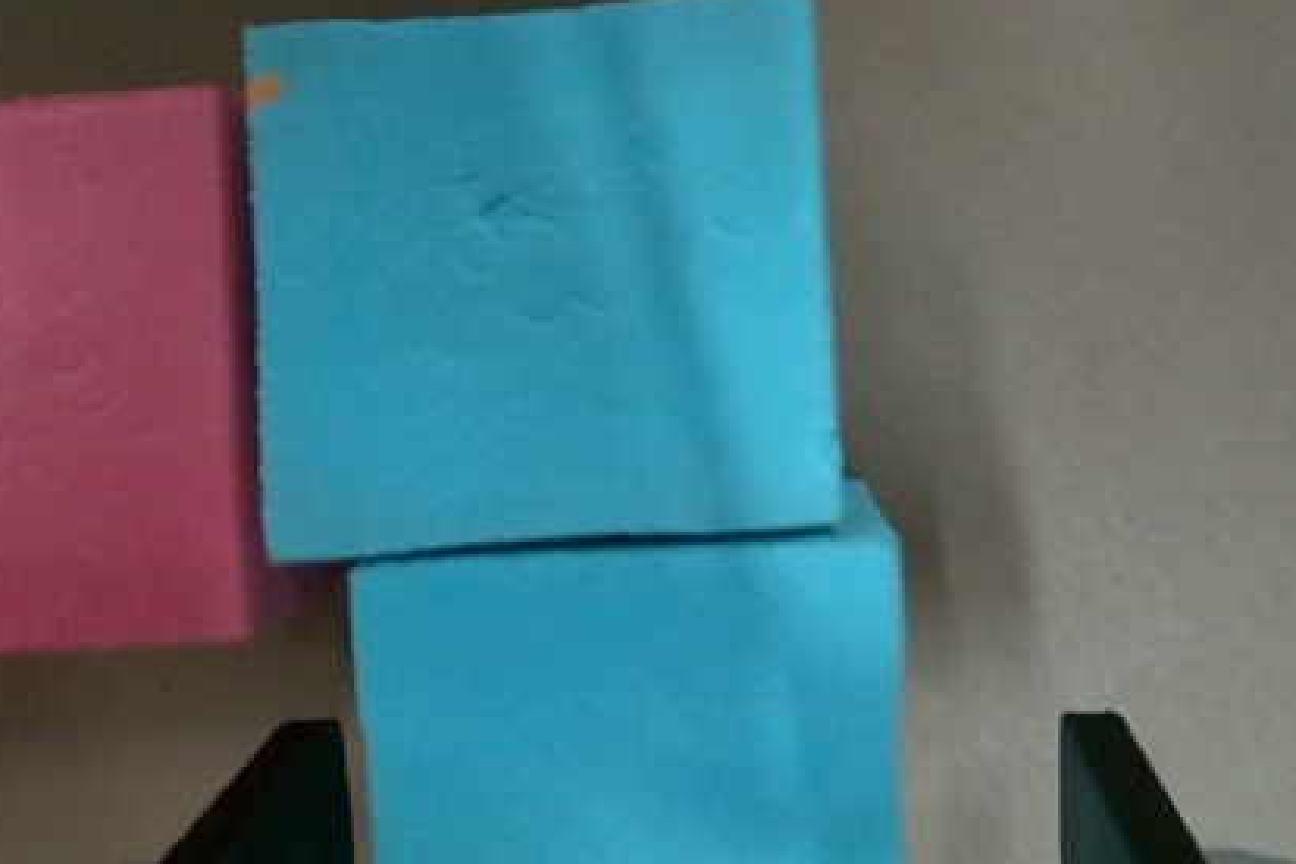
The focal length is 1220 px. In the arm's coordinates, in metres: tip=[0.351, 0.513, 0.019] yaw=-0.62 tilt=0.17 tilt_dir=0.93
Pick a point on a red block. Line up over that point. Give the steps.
Red block: pixel (17, 433)
Going straight down, the gripper lands at: (707, 737)
Error right in the picture ≈ -0.069 m
Error up in the picture ≈ 0.044 m
Picture right, in the arm's axes = (cos(yaw), sin(yaw)) = (cos(-0.62), sin(-0.62)) = (0.814, -0.581)
Picture up, in the arm's axes = (-sin(yaw), cos(yaw)) = (0.581, 0.814)
Move = error right × picture right + error up × picture up = -0.069 × (0.814, -0.581) + 0.044 × (0.581, 0.814) = (-0.031, 0.076) m
New position = tip + move = (0.351, 0.513) + (-0.031, 0.076) = (0.320, 0.589) m
Distance to move = √((-0.031)² + 0.076²) = 0.082 m
Lined up before moving (within 0.02 m)? 0.082 ≥ 0.02, so no
